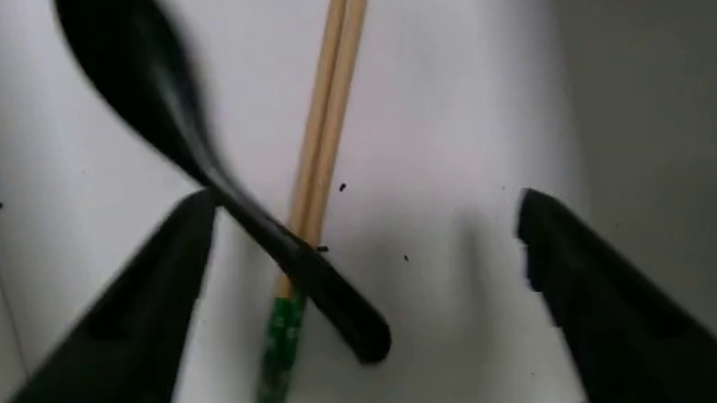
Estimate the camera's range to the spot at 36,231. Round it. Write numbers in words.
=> Sixteen centimetres
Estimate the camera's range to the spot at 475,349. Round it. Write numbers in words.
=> Nineteen centimetres
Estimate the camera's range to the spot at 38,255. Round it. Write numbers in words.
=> Seventeen centimetres
